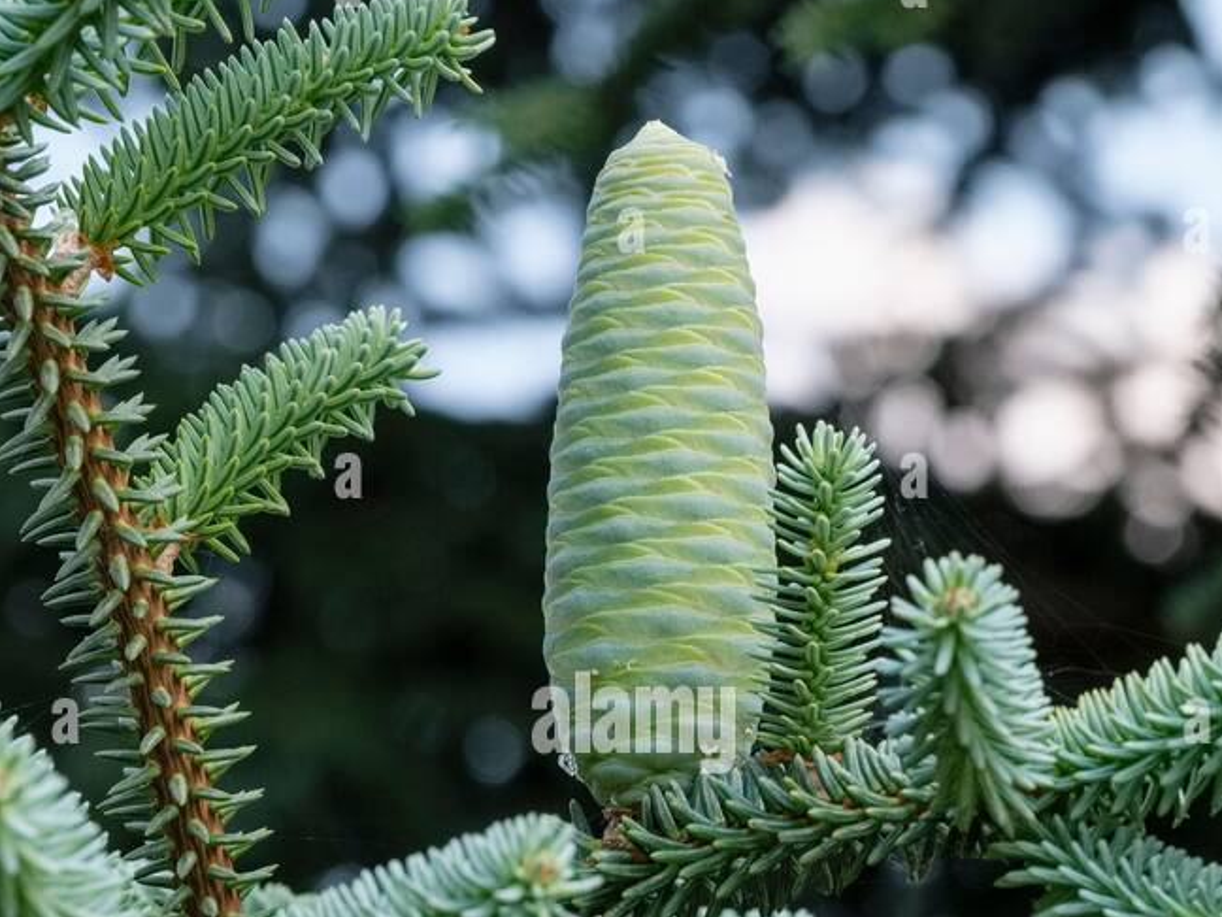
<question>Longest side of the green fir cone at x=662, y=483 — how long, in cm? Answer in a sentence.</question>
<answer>I'd guess 12.0 cm.</answer>
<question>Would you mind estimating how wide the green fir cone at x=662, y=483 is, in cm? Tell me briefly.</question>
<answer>Best guess: 4.0 cm.</answer>
